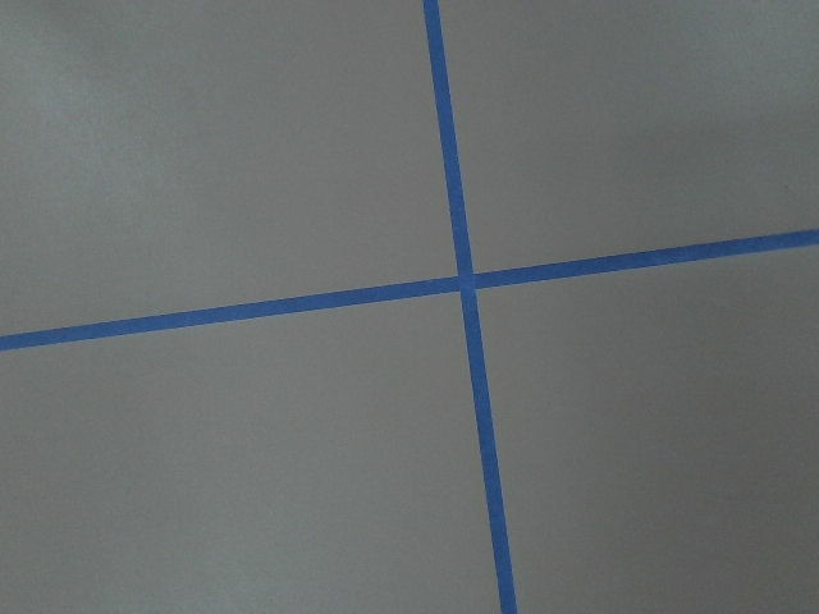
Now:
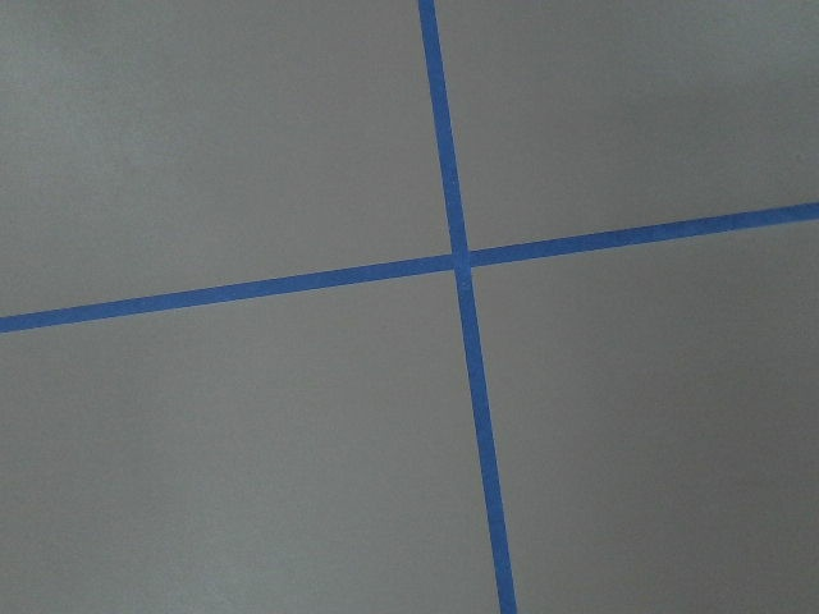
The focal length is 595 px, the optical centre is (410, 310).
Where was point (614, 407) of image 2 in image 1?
[613, 424]
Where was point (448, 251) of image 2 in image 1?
[454, 273]
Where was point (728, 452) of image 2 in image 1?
[722, 468]
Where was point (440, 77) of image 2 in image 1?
[448, 109]
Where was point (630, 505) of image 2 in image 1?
[628, 520]
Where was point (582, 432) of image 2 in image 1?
[582, 448]
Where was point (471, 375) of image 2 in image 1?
[475, 392]
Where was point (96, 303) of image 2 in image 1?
[117, 320]
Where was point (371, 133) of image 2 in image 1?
[382, 161]
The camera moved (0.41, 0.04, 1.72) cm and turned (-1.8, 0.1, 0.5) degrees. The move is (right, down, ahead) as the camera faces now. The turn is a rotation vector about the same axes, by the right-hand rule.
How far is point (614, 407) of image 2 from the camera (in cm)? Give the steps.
Same point in image 1: (613, 424)
Lens distortion: small
Corrected for the turn = (613, 424) rotated by (1.8, -0.1, -0.5) degrees = (612, 403)
Parallax in y = 403 - 407 = -4 px, too small to triangulate
Depth ≈ 35.5 cm
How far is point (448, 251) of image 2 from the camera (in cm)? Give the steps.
Same point in image 1: (454, 273)
Lens distortion: small
Corrected for the turn = (454, 273) rotated by (1.8, -0.1, -0.5) degrees = (453, 254)
Parallax in x = 453 - 448 = 5 px, too small to triangulate
Depth ≈ 36.3 cm
